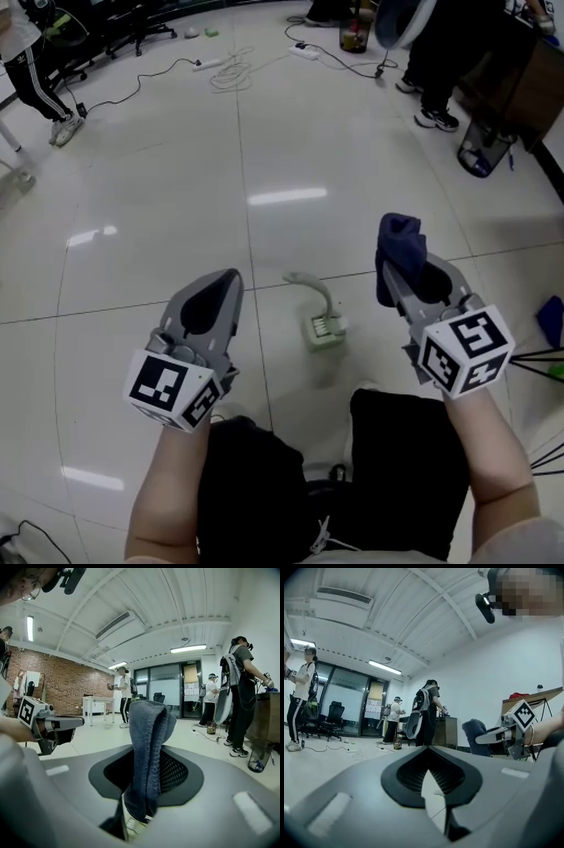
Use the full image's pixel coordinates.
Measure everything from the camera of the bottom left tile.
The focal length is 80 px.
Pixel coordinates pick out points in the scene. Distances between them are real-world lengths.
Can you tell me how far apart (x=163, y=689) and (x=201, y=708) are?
195.7 cm

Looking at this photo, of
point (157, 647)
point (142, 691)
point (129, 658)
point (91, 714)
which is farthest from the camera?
point (142, 691)

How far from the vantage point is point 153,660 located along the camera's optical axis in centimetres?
368.6

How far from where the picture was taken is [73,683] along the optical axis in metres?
3.043

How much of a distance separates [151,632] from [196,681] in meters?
2.664

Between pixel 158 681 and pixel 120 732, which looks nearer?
pixel 120 732

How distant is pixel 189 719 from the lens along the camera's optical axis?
313.9cm

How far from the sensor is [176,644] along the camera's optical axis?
2.480m

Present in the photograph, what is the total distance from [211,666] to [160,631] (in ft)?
7.918

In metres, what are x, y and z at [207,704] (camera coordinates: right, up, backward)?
(1.888, 0.087, -1.879)

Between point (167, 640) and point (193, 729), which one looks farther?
point (167, 640)

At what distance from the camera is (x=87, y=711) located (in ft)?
11.504

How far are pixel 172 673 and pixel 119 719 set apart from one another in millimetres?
3148

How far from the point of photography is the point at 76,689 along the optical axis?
3214 mm

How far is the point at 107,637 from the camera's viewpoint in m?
2.039

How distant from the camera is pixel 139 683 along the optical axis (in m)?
4.478

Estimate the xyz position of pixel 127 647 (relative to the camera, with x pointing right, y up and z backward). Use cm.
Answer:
(-53.4, 240.8, -281.9)

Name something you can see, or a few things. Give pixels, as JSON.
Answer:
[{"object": "dark blue cloth", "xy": [149, 743]}]
